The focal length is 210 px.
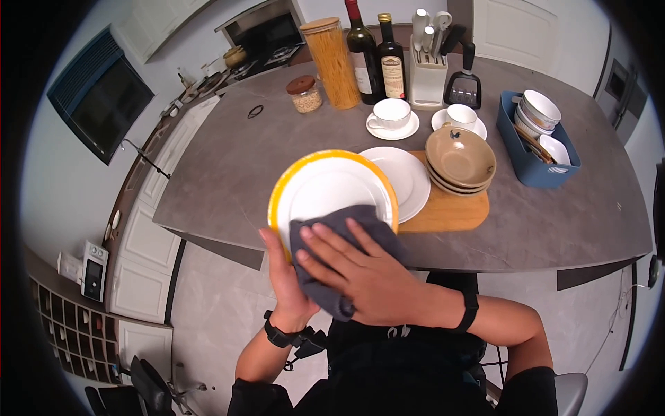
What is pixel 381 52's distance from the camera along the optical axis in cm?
41.5

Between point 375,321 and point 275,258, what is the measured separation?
15.0 centimetres

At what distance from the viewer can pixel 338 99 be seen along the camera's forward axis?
22.31 inches

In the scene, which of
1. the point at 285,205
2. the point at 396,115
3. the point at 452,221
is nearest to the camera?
the point at 285,205

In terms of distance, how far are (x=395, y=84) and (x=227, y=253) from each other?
889 millimetres

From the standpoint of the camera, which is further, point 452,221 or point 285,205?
point 452,221

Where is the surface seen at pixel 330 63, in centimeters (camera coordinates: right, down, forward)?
(-4.1, -37.8, 45.4)

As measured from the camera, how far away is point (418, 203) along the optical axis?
37.4 centimetres

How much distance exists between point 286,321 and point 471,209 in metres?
0.371

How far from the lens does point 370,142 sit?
0.502 meters

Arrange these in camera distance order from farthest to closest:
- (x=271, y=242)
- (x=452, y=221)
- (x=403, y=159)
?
(x=403, y=159), (x=452, y=221), (x=271, y=242)

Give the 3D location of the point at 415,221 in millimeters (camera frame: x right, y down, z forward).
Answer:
(125, 19, 373)

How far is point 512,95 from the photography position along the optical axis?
0.360 metres

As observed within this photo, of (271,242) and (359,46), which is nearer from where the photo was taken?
(271,242)

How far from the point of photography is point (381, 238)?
0.293 meters

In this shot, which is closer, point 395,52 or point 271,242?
point 271,242

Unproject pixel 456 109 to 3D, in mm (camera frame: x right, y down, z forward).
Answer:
(261, -240, 415)

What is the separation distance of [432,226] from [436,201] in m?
0.049

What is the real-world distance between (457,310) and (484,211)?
212 mm

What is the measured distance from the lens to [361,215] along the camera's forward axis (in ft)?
0.943

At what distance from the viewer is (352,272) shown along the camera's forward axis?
258 millimetres

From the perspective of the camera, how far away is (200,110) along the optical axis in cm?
168.3

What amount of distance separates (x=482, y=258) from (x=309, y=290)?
306 mm
